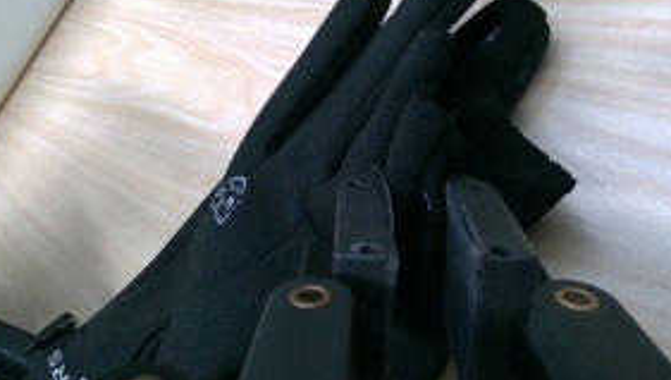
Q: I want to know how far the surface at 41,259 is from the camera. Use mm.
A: About 257 millimeters.
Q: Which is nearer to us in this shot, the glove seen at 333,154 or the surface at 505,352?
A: The surface at 505,352.
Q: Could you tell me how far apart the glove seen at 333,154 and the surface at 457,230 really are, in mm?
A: About 50 millimeters.
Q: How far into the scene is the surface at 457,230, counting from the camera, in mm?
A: About 82 millimeters.
